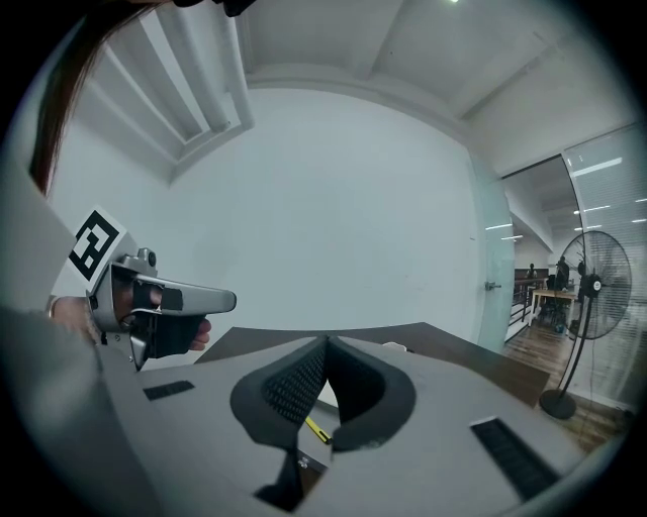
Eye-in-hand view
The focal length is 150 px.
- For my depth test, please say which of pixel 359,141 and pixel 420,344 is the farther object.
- Pixel 359,141.
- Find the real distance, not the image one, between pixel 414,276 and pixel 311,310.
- 72.3 cm.
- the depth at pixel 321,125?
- 88.1 cm.
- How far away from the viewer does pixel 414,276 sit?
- 96.1 cm.
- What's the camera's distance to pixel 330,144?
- 88.7 cm.
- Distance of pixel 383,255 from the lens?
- 92.5 cm.
